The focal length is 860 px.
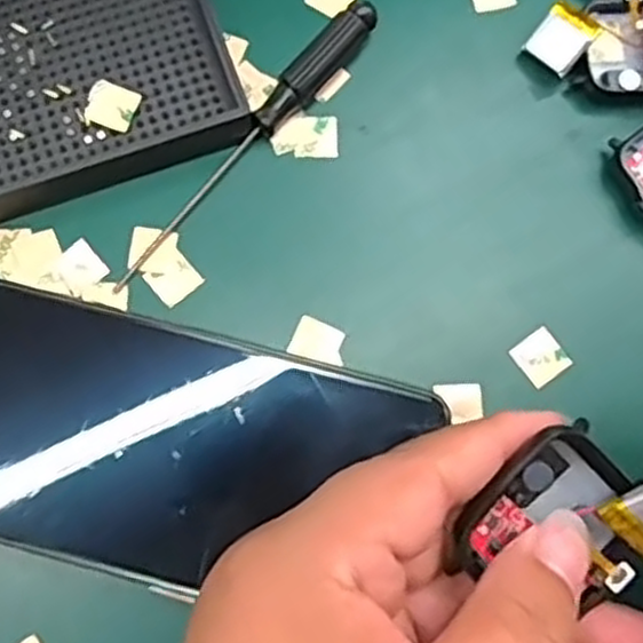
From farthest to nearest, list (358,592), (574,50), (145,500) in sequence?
(574,50) > (145,500) > (358,592)

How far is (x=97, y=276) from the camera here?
287 mm

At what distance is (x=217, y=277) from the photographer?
0.956ft

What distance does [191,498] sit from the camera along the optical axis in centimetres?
26.8

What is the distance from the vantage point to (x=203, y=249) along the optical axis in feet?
0.960

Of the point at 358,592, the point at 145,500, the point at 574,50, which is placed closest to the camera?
the point at 358,592

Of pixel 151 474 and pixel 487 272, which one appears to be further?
pixel 487 272

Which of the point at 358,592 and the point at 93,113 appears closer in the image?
the point at 358,592

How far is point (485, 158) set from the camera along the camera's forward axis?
1.008 ft

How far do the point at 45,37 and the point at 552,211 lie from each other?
0.187 meters

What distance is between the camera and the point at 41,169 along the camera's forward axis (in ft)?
0.915

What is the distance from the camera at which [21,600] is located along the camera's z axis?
271 mm

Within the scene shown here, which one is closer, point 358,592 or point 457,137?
point 358,592

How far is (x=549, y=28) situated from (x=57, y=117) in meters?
0.175

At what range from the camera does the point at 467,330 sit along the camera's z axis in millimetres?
297

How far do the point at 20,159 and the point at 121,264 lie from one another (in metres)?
0.049

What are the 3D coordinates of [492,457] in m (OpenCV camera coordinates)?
(0.040, 0.032, 0.209)

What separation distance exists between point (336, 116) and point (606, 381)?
129 millimetres

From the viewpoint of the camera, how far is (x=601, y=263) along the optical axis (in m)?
0.303

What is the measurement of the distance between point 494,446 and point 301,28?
17.6 centimetres

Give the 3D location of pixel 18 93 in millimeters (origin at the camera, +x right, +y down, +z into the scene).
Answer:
(-103, -78, 282)

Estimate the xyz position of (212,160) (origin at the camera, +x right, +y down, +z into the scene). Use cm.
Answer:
(-3.8, -5.7, 29.7)

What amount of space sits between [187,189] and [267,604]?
0.160m
